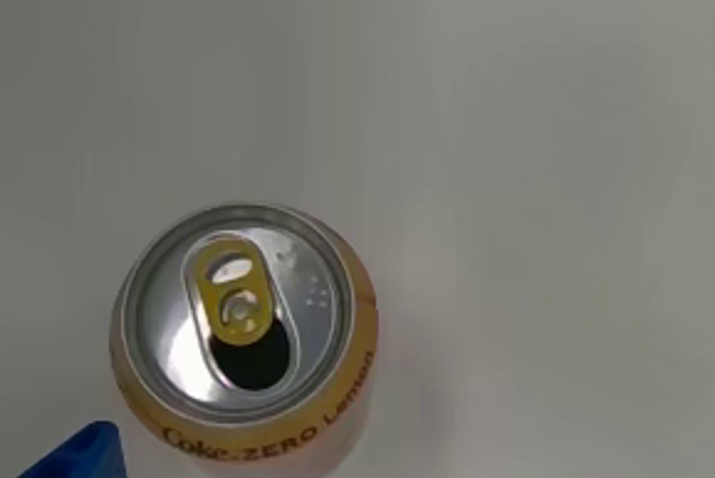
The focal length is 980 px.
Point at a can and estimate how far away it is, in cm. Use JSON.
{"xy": [223, 335], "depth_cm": 23.1}
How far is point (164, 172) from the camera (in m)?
0.37
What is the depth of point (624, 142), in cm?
41.3
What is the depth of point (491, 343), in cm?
36.8
